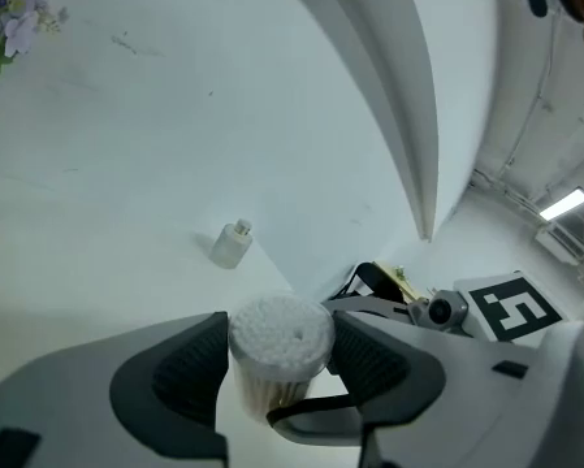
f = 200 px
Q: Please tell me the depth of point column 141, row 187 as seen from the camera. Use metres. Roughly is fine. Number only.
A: 0.32
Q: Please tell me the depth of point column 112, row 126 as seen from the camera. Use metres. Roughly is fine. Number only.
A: 0.22
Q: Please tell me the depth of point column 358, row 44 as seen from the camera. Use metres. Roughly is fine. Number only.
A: 0.39
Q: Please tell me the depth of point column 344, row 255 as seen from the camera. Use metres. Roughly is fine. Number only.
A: 1.21
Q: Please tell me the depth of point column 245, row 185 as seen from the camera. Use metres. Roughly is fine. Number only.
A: 0.47
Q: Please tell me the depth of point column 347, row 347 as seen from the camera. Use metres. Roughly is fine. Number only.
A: 0.10
